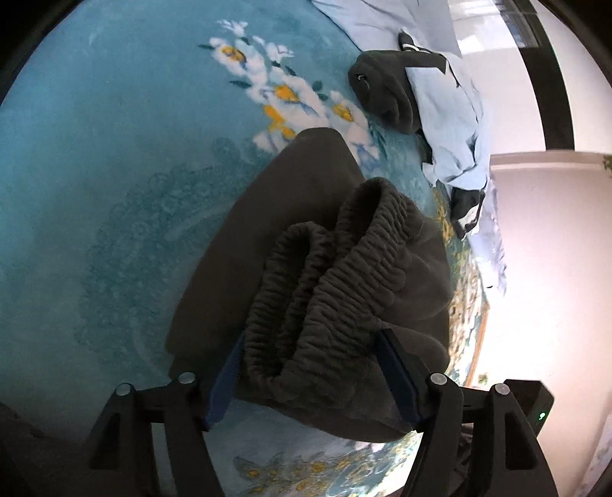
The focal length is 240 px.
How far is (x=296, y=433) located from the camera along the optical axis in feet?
0.595

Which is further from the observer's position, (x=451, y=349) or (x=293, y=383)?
(x=451, y=349)

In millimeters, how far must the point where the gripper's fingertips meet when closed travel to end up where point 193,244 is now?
88

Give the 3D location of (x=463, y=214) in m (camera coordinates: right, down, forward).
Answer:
(0.323, -0.114, 0.411)

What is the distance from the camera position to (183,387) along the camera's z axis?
0.068 meters

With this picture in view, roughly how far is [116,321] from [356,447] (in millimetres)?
306

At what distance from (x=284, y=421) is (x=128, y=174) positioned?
0.222 metres

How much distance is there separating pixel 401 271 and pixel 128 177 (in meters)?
0.171

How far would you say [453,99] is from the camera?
0.774ft

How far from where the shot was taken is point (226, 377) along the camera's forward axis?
8.4 centimetres

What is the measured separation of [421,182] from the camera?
337mm

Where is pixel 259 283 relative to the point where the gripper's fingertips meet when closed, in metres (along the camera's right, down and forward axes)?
(-0.028, -0.027, 0.002)

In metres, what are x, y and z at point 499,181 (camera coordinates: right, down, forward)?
(2.270, -1.041, 1.983)

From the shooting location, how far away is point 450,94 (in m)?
0.231

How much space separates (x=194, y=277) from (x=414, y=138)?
0.389 meters

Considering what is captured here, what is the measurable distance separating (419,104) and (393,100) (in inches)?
2.73

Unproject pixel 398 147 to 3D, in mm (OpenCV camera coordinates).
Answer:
(128, -175, 289)

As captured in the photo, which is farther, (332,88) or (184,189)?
(332,88)

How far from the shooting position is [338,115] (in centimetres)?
21.2

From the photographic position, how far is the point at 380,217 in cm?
11.9

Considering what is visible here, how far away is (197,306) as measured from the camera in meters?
0.124

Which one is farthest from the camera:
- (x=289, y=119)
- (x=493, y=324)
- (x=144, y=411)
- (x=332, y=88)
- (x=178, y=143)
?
(x=493, y=324)

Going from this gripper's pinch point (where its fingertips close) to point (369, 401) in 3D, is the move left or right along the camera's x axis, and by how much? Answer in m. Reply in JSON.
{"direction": "right", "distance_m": 0.035}

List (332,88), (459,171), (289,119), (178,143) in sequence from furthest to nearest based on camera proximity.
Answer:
(459,171) > (332,88) > (289,119) > (178,143)

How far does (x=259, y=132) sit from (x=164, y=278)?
12.8cm

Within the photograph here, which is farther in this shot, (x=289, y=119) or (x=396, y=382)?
(x=289, y=119)

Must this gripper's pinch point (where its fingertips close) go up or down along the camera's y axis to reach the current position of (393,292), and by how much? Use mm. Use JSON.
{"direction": "up", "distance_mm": 22}
